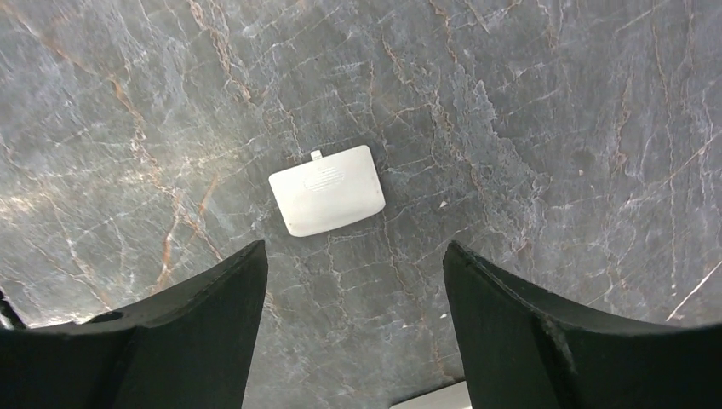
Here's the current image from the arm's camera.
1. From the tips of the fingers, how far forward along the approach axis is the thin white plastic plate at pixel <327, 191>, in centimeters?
Approx. 3 centimeters.
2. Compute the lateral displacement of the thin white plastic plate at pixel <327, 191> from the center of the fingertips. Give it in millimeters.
Close to 13 millimeters to the left.
